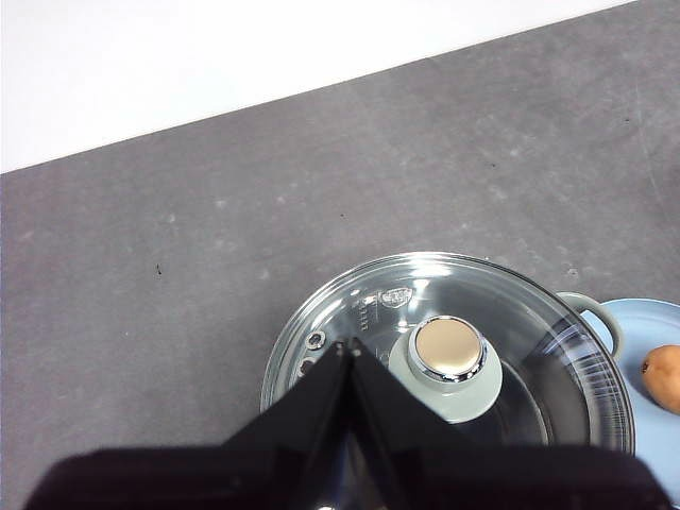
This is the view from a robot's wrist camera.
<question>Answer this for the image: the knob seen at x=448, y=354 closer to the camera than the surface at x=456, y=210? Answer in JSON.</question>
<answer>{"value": true}</answer>
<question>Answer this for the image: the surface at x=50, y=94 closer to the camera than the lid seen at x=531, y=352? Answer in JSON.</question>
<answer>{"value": false}</answer>
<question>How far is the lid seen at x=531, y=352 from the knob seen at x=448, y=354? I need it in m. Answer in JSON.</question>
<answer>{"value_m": 0.134}</answer>
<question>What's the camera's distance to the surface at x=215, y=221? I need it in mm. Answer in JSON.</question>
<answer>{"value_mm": 632}</answer>
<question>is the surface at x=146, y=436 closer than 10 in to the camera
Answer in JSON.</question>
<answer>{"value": false}</answer>
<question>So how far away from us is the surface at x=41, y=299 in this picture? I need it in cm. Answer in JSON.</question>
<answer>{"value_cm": 57.2}</answer>
